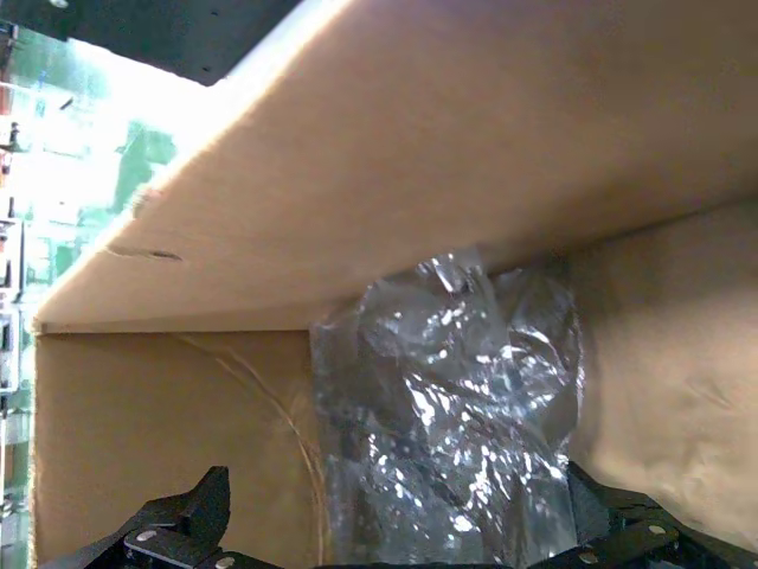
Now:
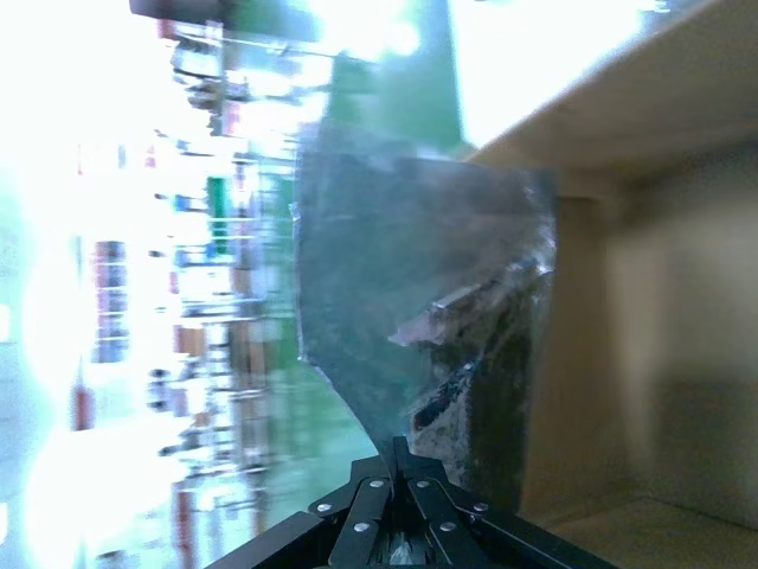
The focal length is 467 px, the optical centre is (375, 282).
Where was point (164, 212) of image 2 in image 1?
out of view
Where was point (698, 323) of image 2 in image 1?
hidden
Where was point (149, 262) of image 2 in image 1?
out of view
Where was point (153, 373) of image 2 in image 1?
out of view
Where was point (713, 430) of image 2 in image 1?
out of view
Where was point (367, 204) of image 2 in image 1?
out of view
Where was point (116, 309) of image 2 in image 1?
out of view
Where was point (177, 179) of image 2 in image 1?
out of view
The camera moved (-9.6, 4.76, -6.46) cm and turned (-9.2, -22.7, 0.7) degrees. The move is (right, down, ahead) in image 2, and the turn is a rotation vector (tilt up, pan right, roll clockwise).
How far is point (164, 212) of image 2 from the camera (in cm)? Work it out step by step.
In image 1: out of view, so can't triangulate
Depth by eye ≈ 616.4 cm
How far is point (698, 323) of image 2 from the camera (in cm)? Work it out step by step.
In image 1: hidden, so can't triangulate
Depth by eye ≈ 30.1 cm
